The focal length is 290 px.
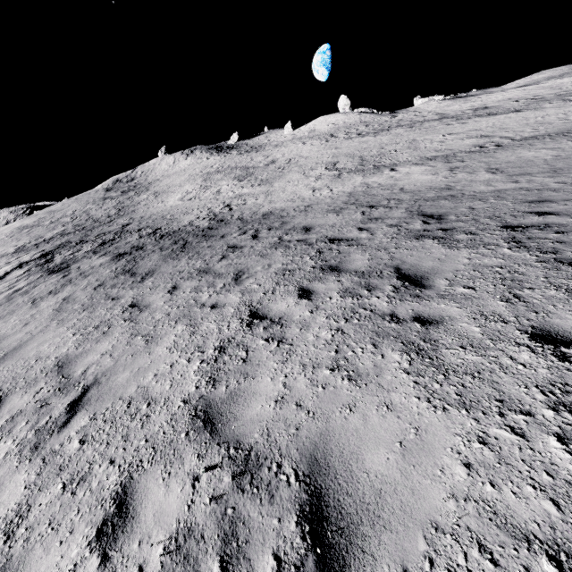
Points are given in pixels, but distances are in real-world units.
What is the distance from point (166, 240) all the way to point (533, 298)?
14.7 meters

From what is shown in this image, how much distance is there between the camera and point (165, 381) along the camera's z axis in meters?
4.27

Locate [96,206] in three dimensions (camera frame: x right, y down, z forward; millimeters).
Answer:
(-27408, -11469, 41469)

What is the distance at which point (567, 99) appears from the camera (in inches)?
876

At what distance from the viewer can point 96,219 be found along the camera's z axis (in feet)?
109

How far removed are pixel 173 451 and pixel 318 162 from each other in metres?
29.3

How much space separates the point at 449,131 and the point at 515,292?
25.6 m

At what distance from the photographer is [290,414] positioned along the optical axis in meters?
3.15

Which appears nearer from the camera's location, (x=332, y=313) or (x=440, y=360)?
(x=440, y=360)

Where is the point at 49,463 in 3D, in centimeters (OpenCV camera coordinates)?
(-287, 215, 347)

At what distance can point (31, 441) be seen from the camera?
12.9 feet

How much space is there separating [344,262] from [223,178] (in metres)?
35.2

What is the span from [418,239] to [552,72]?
6091 cm

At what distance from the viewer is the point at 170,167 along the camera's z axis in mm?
63062

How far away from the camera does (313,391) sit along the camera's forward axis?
3354 mm

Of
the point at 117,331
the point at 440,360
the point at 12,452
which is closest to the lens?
the point at 440,360

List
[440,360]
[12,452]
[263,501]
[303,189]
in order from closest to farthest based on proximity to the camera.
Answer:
[263,501] → [440,360] → [12,452] → [303,189]

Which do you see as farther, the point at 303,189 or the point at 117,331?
the point at 303,189

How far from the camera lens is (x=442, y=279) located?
489 centimetres

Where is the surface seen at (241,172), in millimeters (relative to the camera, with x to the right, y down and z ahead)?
(-5835, -15029, 37719)

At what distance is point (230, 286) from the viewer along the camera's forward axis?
277 inches

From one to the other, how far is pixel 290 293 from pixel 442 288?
8.99 ft

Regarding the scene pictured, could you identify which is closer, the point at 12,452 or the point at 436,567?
the point at 436,567
